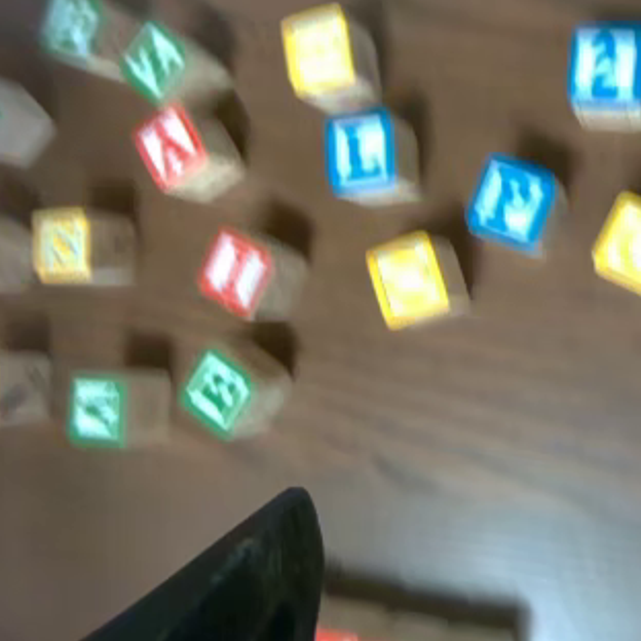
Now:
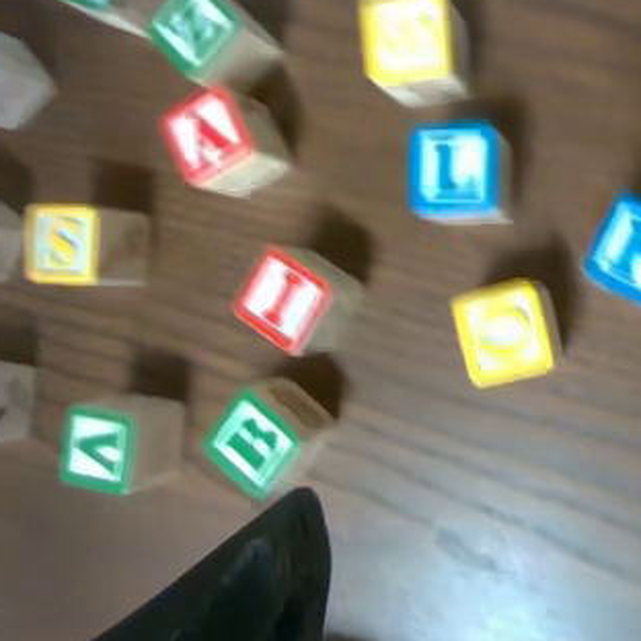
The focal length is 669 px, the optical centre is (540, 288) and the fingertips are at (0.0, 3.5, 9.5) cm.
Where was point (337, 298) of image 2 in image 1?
[282, 271]
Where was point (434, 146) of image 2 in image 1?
[345, 135]
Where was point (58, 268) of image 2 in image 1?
[61, 268]
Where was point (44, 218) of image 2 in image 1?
[47, 227]
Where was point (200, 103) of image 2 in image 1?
[163, 122]
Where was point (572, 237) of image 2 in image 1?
[469, 204]
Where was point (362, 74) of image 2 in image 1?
[291, 88]
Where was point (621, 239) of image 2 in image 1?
[492, 194]
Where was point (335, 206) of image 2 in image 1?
[280, 200]
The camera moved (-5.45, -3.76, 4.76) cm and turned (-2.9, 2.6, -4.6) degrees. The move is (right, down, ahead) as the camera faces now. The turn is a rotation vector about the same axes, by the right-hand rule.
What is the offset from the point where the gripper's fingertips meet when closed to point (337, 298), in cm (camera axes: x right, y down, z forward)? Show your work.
Same point in image 1: (282, 271)
Lens distortion: small
Corrected for the turn = (282, 271) rotated by (2.9, -2.6, 4.6) degrees = (249, 214)
Shift in x = 249 - 337 = -88 px
Pixels from centre = 249 - 540 = -291 px
Depth = (focal length · move right - pixels from centre · move ahead) / shift = (669 · (-5.45) - (-291) · 4.76) / (-88) = (-3646.05 - (-1385.16)) / (-88) = -2260.89 / (-88) = 25.7 cm
Right of the camera = (x - centre x) · depth / focal length = (337 - 540) · 25.7 / 669 = -7.8 cm
Down from the camera = (y - centre y) · depth / focal length = (298 - 288) · 25.7 / 669 = 0.4 cm
Offset = (right, down, depth) - fingertips = (-7.8, 0.4, 25.7) - (0.0, 3.5, 9.5) = (-7.8, -3.1, 16.2) cm
If I closed now, would that point be between the fingertips? no
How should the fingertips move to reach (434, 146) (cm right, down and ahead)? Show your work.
Same point in image 1: (345, 135)
Lens distortion: small
Corrected for the turn = (345, 135) rotated by (2.9, -2.6, 4.6) degrees = (323, 80)
Shift in x = 323 - 434 = -111 px
Pixels from centre = 323 - 540 = -217 px
Depth = (focal length · move right - pixels from centre · move ahead) / shift = (669 · (-5.45) - (-217) · 4.76) / (-111) = (-3646.05 - (-1032.92)) / (-111) = -2613.13 / (-111) = 23.5 cm
Right of the camera = (x - centre x) · depth / focal length = (434 - 540) · 23.5 / 669 = -3.7 cm
Down from the camera = (y - centre y) · depth / focal length = (146 - 288) · 23.5 / 669 = -5.0 cm
Offset = (right, down, depth) - fingertips = (-3.7, -5.0, 23.5) - (0.0, 3.5, 9.5) = (-3.7, -8.5, 14.0) cm
If I closed now, would that point be between the fingertips? no
